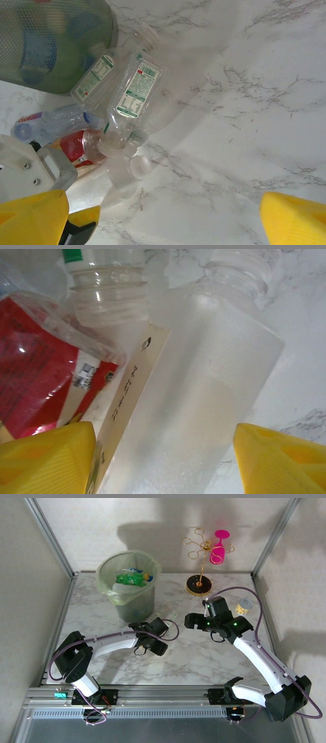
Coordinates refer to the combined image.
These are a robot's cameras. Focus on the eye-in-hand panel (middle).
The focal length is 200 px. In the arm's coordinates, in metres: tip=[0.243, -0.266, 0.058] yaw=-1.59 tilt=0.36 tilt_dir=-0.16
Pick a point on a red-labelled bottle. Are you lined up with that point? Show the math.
Red-labelled bottle: at (36, 361)
Spot straight below the gripper: (161, 402)
Offset right in the picture ≈ -0.052 m
Offset up in the picture ≈ 0.035 m
Picture right, in the arm's axes = (cos(yaw), sin(yaw)) = (cos(-1.59), sin(-1.59)) = (-0.019, -1.000)
Picture up, in the arm's axes = (-sin(yaw), cos(yaw)) = (1.000, -0.019)
Move = offset right × picture right + offset up × picture up = -0.052 × (-0.019, -1.000) + 0.035 × (1.000, -0.019) = (0.036, 0.051) m
Target = tip + move = (0.243, -0.266) + (0.036, 0.051) = (0.279, -0.215) m
Length of the move = √(0.036² + 0.051²) = 0.062 m
Lined up (within 0.02 m)? 0.062 ≥ 0.02, so no
